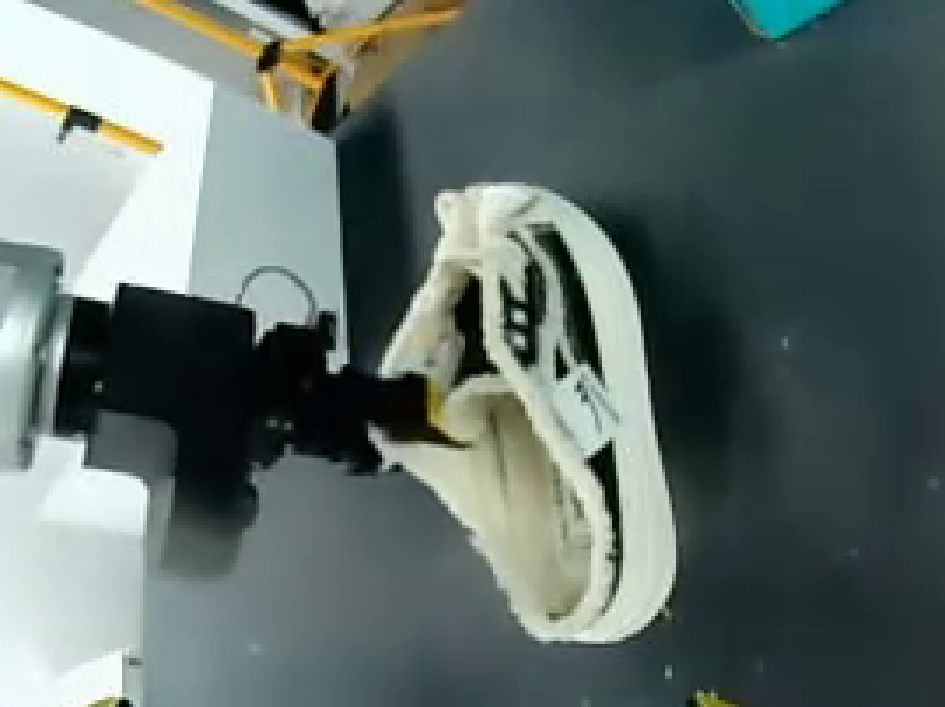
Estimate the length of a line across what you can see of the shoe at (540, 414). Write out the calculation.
True size ≈ 12.7 cm
Edge pixels: (375, 442), (648, 396)
Size in pixels = √((648 − 375)² + (442 − 396)²) = 277 px
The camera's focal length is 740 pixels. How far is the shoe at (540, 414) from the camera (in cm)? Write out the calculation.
Depth = focal length × true size ÷ size in pixels = 740 × 12.7 ÷ 277 = 33.9 cm
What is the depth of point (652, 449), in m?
0.307
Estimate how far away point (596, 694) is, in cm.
33.5
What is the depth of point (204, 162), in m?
0.543
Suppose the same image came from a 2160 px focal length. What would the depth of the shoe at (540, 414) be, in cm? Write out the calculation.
Depth = focal length × true size ÷ size in pixels = 2160 × 12.7 ÷ 277 = 99.0 cm
